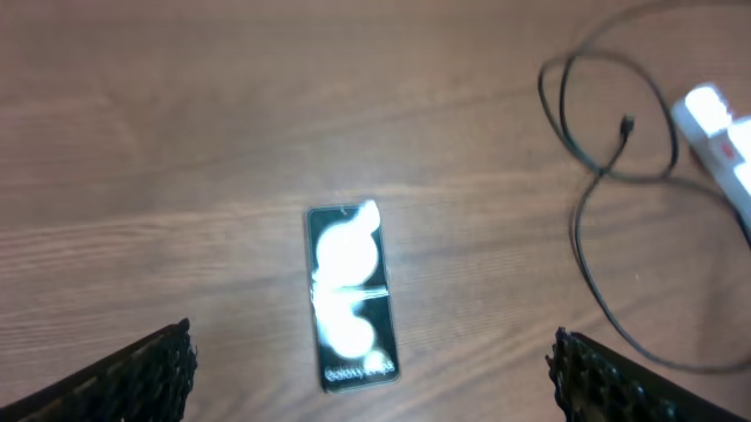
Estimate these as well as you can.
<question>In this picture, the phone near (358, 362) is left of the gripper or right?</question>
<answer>I'd say left.</answer>
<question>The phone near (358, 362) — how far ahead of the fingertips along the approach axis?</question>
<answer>Around 17.3 cm forward.</answer>
